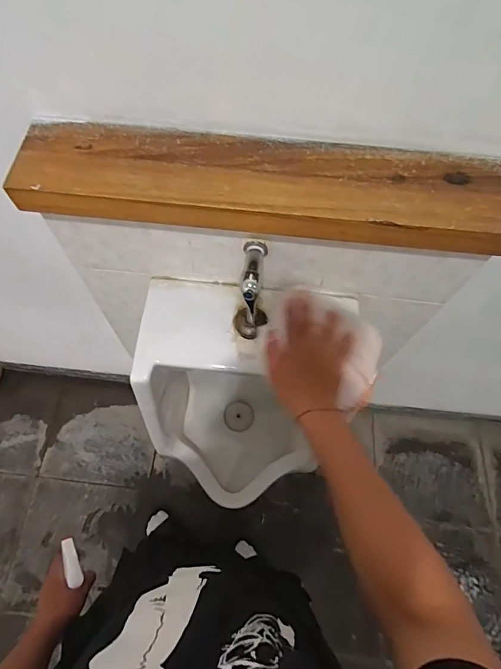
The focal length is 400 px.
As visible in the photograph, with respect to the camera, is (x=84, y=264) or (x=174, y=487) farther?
(x=174, y=487)

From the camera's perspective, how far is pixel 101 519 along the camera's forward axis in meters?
1.374

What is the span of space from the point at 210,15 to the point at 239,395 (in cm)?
77.4

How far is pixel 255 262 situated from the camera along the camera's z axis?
52.6 cm

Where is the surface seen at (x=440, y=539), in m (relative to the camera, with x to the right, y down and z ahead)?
(0.639, 0.690, 1.398)

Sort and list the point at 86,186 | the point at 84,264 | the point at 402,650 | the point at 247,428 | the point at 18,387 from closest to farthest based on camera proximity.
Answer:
1. the point at 402,650
2. the point at 86,186
3. the point at 84,264
4. the point at 247,428
5. the point at 18,387

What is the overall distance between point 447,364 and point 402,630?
1.094 m

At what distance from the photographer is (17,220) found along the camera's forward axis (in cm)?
119.1

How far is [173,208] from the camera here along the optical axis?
1.460 ft

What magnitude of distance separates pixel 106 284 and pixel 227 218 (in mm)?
351

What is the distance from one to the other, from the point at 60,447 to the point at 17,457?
0.155 metres

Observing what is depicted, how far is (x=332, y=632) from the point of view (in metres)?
1.200

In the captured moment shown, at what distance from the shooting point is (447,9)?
573 mm

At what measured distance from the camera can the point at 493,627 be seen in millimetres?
1313

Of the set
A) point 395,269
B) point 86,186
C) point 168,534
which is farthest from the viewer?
point 168,534

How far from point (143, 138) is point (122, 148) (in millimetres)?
29

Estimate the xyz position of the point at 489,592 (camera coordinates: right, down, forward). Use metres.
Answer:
(0.760, 0.819, 1.329)

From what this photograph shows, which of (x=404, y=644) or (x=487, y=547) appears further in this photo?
(x=487, y=547)

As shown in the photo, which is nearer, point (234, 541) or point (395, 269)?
point (395, 269)

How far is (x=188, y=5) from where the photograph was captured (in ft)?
1.717

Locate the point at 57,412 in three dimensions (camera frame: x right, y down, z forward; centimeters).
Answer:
(-74.1, 30.0, 151.4)

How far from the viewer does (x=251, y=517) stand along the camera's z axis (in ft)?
4.506

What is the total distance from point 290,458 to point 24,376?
1174 mm
